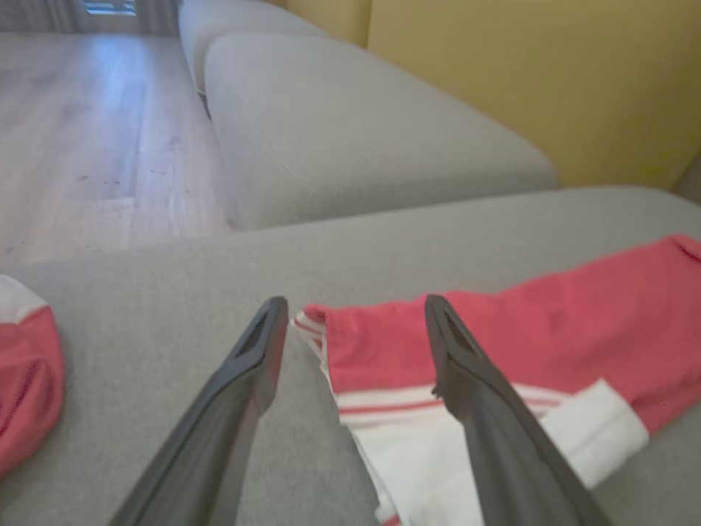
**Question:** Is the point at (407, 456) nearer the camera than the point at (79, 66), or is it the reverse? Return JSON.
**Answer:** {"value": "point at (407, 456)"}

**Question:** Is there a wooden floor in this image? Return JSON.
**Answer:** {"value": true}

